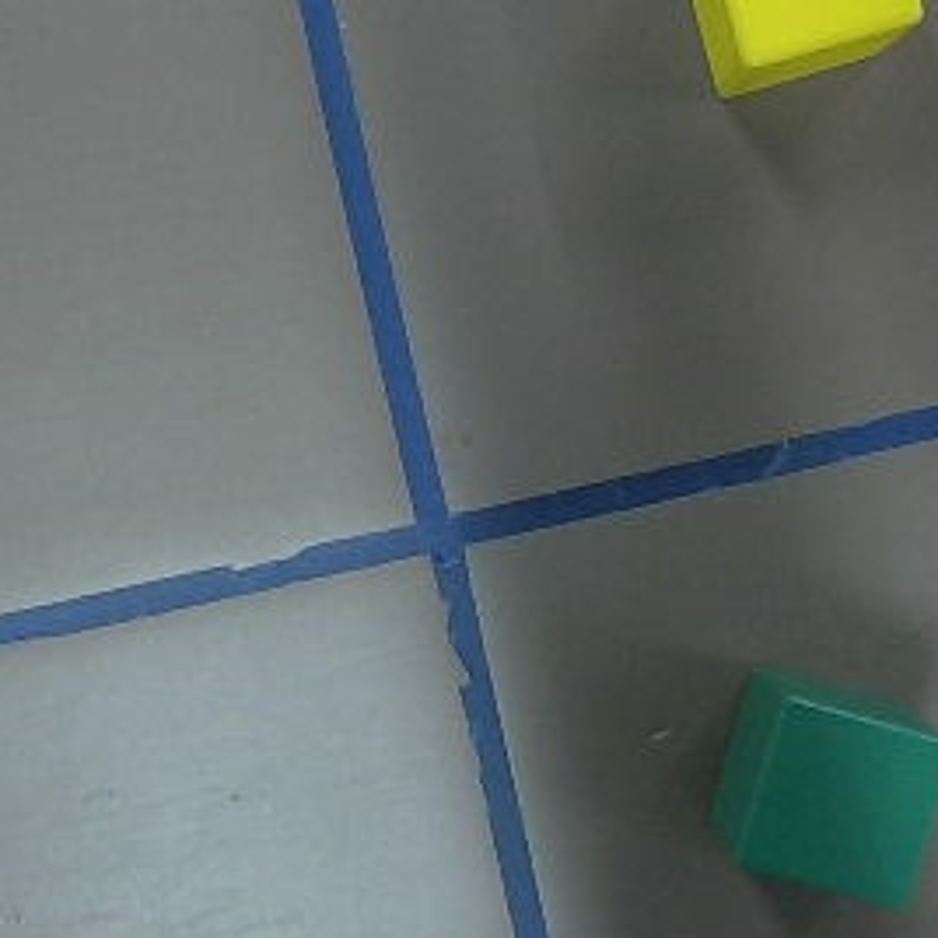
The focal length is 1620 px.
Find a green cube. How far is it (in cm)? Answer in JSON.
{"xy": [831, 799], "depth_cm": 44.1}
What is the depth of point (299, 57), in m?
0.48
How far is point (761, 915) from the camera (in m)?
0.49
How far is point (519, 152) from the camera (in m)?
0.48
